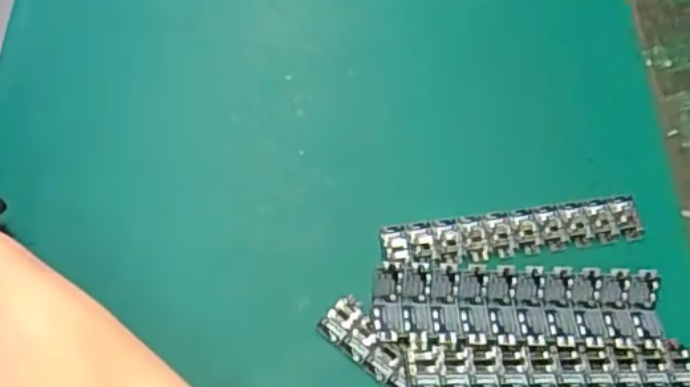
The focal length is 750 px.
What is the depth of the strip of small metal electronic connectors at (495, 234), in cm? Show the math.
Edge pixels: (380, 251), (639, 218)
Actual size ≈ 10.7 cm
Size in the image = √((639 - 380)² + (251 - 218)²) = 261 px
Distance from the camera = focal length × actual size / size in the image = 750 × 10.7 / 261 = 30.7 cm
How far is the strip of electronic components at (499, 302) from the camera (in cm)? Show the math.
Edge pixels: (372, 300), (656, 306)
Actual size ≈ 10.9 cm
Size in the image = √((656 - 372)² + (306 - 300)²) = 284 px
Distance from the camera = focal length × actual size / size in the image = 750 × 10.9 / 284 = 28.8 cm
